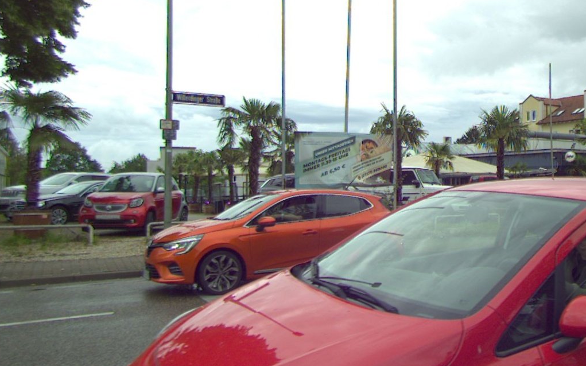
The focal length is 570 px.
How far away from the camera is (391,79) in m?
15.6

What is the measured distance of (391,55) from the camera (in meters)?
15.6

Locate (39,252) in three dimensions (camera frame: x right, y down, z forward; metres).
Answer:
(-4.74, 1.26, 11.71)

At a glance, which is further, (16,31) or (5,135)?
(16,31)

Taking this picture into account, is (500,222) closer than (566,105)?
Yes

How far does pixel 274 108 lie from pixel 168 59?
10.8ft

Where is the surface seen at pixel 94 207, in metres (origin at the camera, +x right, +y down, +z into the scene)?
(-4.60, 0.55, 14.34)

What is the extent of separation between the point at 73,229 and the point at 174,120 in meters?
4.46

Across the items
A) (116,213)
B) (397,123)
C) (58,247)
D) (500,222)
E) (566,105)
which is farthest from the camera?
(566,105)

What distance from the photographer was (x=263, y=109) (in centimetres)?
1473

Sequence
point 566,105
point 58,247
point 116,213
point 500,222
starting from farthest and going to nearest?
point 566,105 → point 116,213 → point 58,247 → point 500,222

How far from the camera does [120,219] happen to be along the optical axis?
14.3 metres

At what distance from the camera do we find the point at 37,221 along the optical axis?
493 inches

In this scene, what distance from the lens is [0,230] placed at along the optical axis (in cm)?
1480

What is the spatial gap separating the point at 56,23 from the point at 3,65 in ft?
8.63

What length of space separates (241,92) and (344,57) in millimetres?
2850

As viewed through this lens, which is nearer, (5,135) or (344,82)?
(5,135)

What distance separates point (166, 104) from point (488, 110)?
10.6 m

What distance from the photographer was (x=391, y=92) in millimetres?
15579

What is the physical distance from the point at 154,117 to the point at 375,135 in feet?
19.8

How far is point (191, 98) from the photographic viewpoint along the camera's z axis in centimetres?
1268

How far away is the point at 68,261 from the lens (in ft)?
35.2

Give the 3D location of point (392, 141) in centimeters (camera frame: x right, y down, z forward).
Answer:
(287, -113, 1578)
